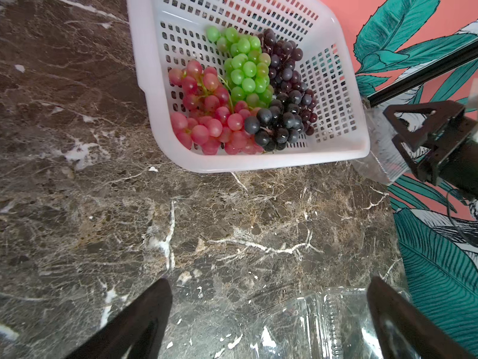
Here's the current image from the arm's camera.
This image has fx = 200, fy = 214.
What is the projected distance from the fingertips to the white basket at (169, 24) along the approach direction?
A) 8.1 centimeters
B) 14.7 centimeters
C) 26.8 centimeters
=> C) 26.8 centimeters
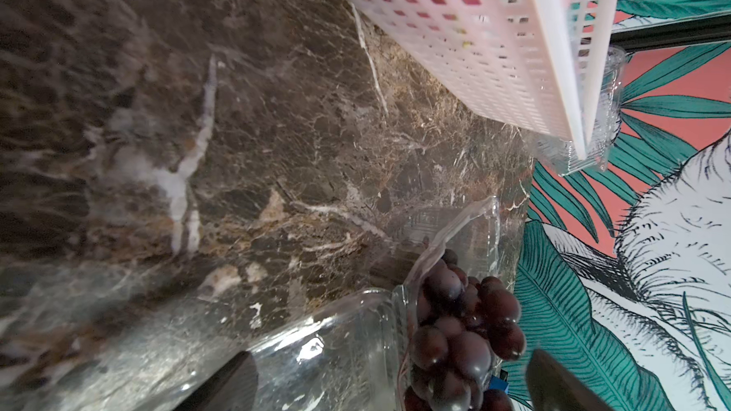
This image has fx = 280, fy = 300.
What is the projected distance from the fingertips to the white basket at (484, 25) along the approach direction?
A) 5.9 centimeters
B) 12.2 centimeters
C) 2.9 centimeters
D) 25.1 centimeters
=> A) 5.9 centimeters
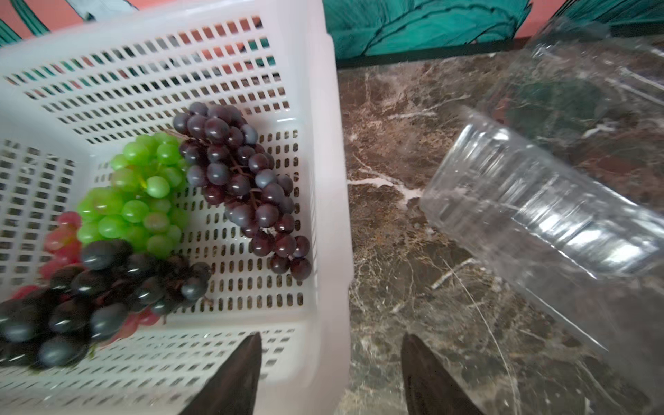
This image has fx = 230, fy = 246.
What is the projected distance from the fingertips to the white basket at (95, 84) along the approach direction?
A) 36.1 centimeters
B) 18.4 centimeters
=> B) 18.4 centimeters
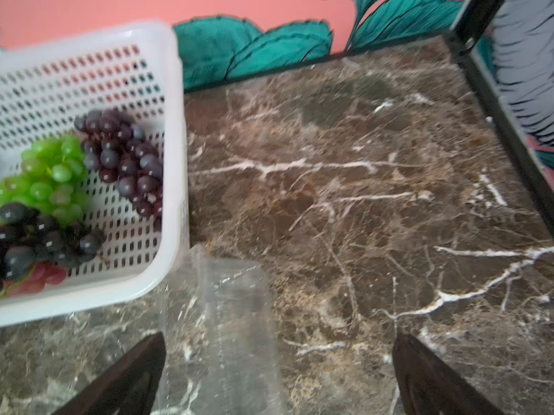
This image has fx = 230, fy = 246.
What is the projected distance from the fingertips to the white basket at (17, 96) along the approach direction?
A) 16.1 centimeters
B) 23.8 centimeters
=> B) 23.8 centimeters
